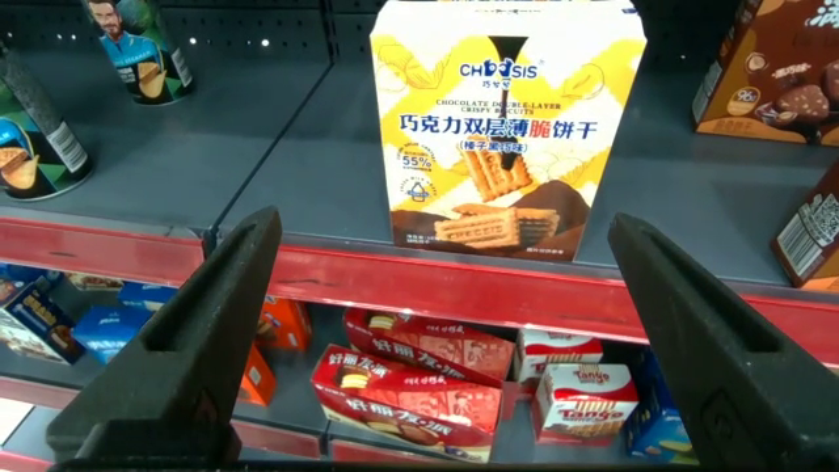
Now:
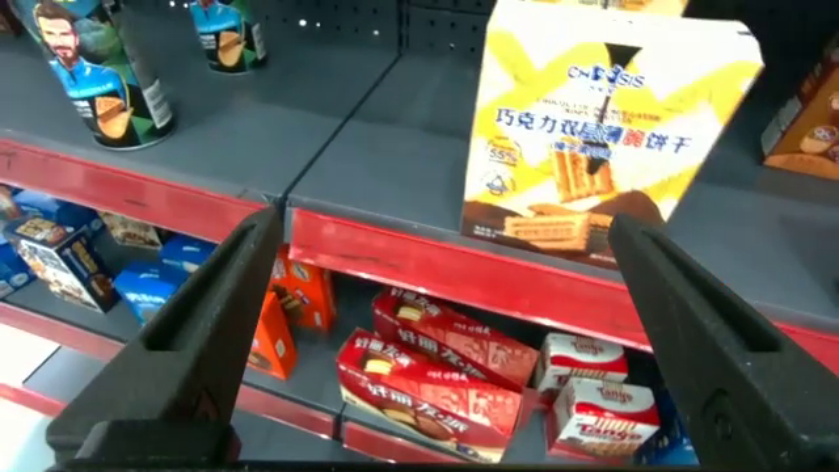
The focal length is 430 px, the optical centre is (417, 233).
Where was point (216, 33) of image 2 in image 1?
[134, 65]
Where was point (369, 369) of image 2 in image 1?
[345, 384]
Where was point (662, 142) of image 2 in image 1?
[569, 129]
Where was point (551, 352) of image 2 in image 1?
[525, 342]
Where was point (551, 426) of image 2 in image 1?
[536, 415]
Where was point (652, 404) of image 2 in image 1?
[629, 380]
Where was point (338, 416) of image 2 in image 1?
[324, 435]
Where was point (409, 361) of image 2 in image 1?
[385, 371]
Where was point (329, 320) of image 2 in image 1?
[304, 339]
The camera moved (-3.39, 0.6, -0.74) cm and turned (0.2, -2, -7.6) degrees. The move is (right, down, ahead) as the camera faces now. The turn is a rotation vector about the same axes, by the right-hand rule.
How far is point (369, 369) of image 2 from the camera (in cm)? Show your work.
Same point in image 1: (345, 384)
Lens distortion: small
Corrected for the turn = (345, 384) rotated by (-0.2, 2, 7.6) degrees = (341, 375)
Shift in x = 341 - 369 = -28 px
Pixels from centre = 341 - 417 = -76 px
Depth = (focal length × move right - pixels from centre × move ahead) / shift = (430 × (-3.39) - (-76) × (-0.74)) / (-28) = (-1457.7 - 56.24) / (-28) = -1513.94 / (-28) = 54.1 cm
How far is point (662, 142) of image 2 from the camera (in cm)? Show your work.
Same point in image 1: (569, 129)
Lens distortion: small
Corrected for the turn = (569, 129) rotated by (-0.2, 2, 7.6) degrees = (599, 151)
Shift in x = 599 - 662 = -63 px
Pixels from centre = 599 - 417 = 182 px
Depth = (focal length × move right - pixels from centre × move ahead) / shift = (430 × (-3.39) - 182 × (-0.74)) / (-63) = (-1457.7 - (-134.68)) / (-63) = -1323.02 / (-63) = 21.0 cm
